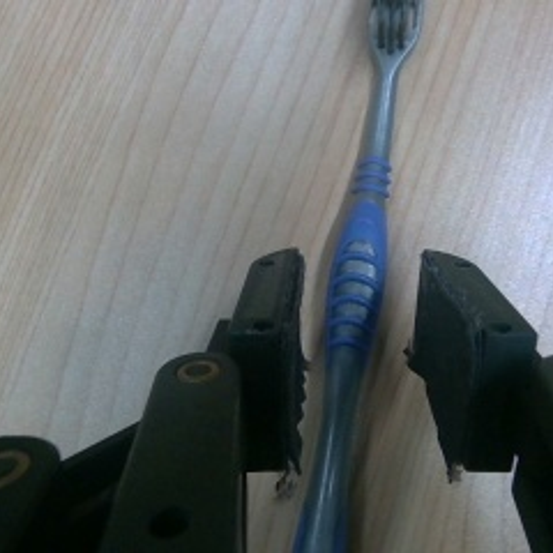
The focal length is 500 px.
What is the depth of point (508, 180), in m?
0.123
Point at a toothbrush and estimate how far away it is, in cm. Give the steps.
Position in the image: (367, 231)
Endpoints: (329, 272), (384, 280)
Apparent span = √((384 − 329)² + (280 − 272)²) = 56 px
Actual span ≈ 1.3 cm
Distance = focal length × actual span ÷ apparent span = 500 × 1.3 ÷ 56 = 11.6 cm
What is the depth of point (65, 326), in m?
0.128
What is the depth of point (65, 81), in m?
0.133
